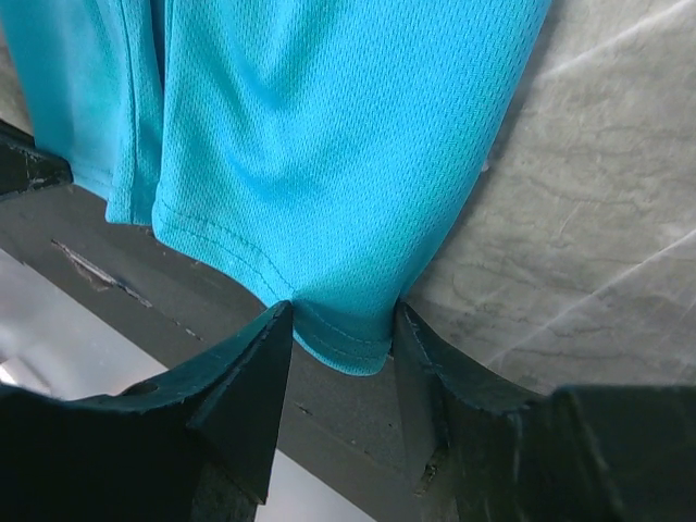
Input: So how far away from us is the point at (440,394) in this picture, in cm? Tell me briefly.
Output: The camera is separated from the point at (440,394) by 7.3 cm.
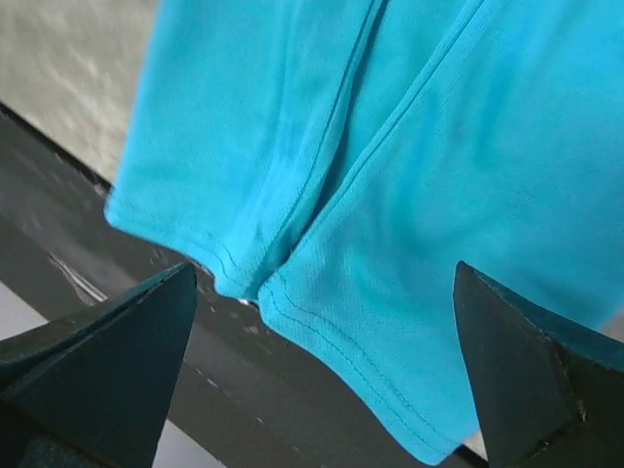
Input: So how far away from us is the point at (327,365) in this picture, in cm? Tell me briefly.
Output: The camera is separated from the point at (327,365) by 21.3 cm.
